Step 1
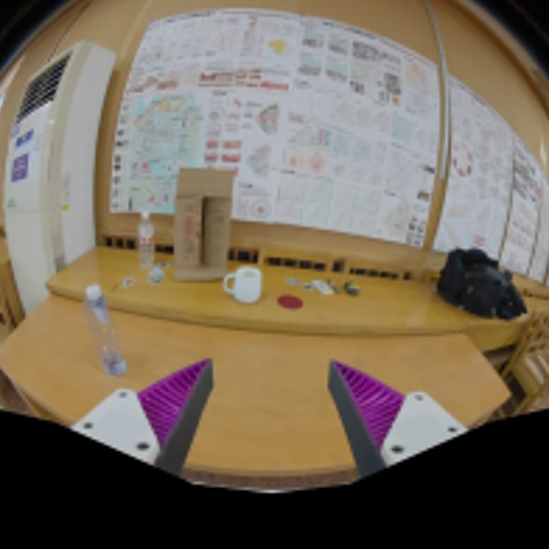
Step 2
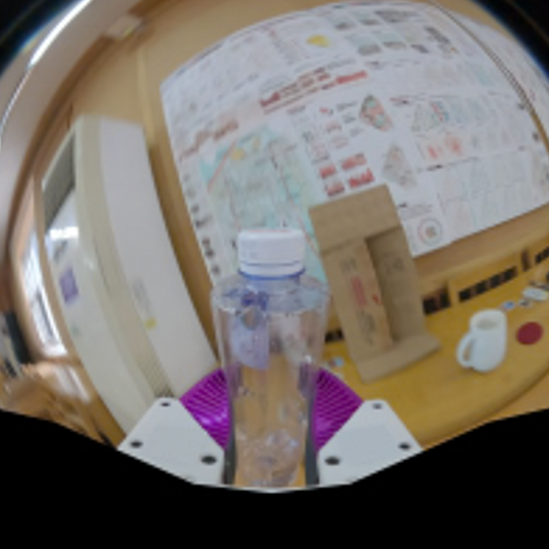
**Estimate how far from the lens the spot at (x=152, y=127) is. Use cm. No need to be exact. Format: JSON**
{"estimate_cm": 90}

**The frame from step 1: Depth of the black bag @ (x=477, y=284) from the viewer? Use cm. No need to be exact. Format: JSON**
{"estimate_cm": 87}

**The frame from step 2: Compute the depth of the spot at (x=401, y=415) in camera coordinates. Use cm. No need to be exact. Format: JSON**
{"estimate_cm": 33}

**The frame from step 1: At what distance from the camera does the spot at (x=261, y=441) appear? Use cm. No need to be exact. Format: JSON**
{"estimate_cm": 41}

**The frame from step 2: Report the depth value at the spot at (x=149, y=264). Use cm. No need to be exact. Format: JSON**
{"estimate_cm": 76}

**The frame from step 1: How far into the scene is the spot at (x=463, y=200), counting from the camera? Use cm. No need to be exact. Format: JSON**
{"estimate_cm": 106}

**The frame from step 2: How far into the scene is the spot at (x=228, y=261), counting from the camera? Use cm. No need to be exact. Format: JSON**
{"estimate_cm": 88}

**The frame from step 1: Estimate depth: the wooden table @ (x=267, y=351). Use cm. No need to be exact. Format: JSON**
{"estimate_cm": 68}

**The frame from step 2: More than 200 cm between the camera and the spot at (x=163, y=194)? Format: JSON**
{"estimate": false}

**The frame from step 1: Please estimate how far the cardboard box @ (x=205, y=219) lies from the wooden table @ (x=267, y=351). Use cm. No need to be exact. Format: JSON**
{"estimate_cm": 57}

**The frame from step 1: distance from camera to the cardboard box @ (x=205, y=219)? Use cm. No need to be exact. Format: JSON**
{"estimate_cm": 93}

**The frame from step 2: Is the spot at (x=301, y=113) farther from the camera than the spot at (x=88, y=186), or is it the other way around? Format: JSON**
{"estimate": "spot at (x=301, y=113)"}

